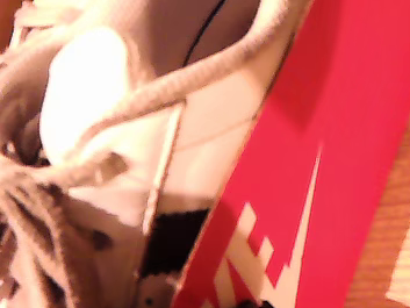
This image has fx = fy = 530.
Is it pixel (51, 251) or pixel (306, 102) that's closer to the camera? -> Pixel (51, 251).
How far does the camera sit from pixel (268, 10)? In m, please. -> 0.110 meters.
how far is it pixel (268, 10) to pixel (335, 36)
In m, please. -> 0.027 meters.
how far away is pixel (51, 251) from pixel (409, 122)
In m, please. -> 0.145 meters.
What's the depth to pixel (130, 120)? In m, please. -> 0.105 meters.
